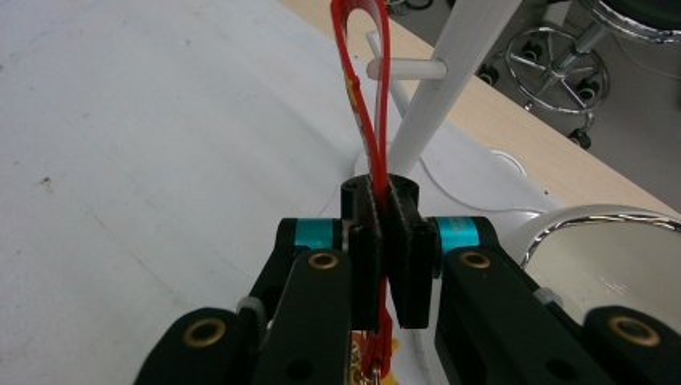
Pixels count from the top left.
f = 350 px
From the camera, how far is the spot at pixel (x=34, y=215), in inches?
Around 9.3 inches
What is the direct line distance between the spot at pixel (x=333, y=56) and the spot at pixel (x=299, y=228), in inches?
Around 10.0 inches
Tell me how far into the scene the spot at pixel (x=649, y=185) sits, measured from the camera. Report lengths in inches.
Around 42.5 inches
